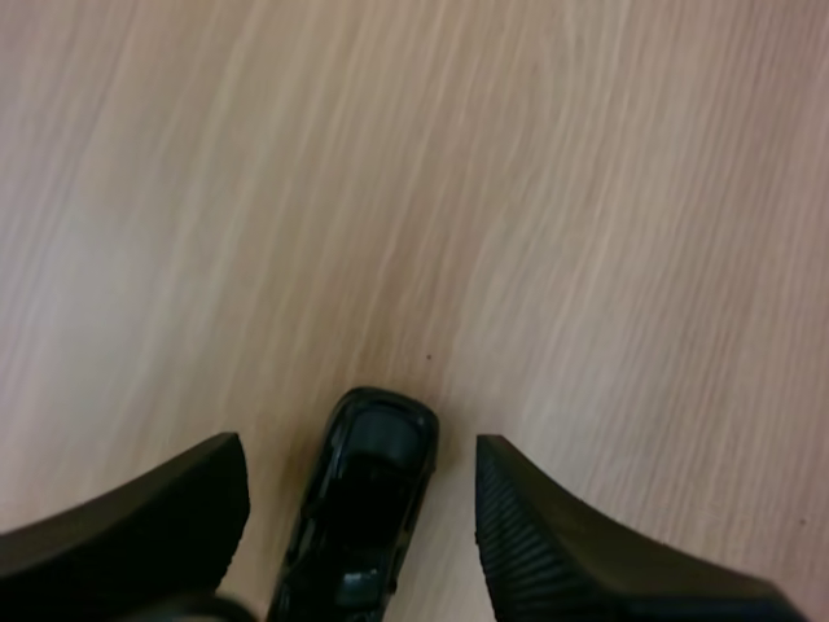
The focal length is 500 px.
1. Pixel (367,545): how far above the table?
1.9 centimeters
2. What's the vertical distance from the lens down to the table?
13.5 centimeters
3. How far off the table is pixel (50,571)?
6.8 centimeters
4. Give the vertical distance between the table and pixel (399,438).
1.7 centimeters
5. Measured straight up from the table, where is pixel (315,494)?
1.6 centimeters
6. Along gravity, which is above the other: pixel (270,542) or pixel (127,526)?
Pixel (127,526)
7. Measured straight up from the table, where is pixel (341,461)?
1.7 centimeters
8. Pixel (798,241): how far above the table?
0.0 centimeters
